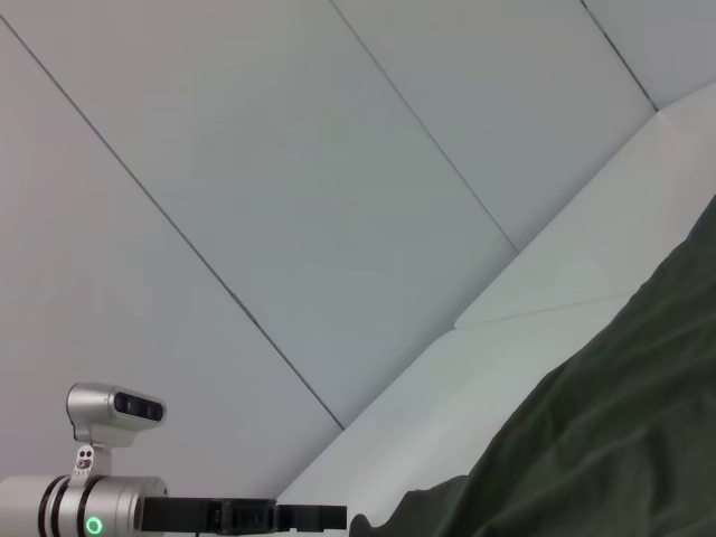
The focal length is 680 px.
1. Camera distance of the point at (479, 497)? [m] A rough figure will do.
0.49m
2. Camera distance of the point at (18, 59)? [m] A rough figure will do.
0.84m
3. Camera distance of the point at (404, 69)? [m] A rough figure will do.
1.04m
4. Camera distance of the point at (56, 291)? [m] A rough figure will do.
0.81m
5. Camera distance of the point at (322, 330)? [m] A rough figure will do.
0.93m
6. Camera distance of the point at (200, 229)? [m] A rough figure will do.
0.89m
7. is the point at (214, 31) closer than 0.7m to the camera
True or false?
false
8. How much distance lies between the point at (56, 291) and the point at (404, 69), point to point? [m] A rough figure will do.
0.59m
